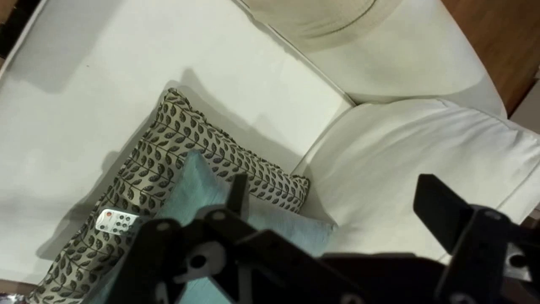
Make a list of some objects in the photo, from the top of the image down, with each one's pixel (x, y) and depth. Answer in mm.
white cushion: [384, 50], 638 mm
white sofa: [83, 82], 573 mm
white cushion: [364, 172], 694 mm
leaf patterned pillow: [147, 178], 564 mm
teal pillow: [196, 187], 467 mm
white remote control: [114, 221], 534 mm

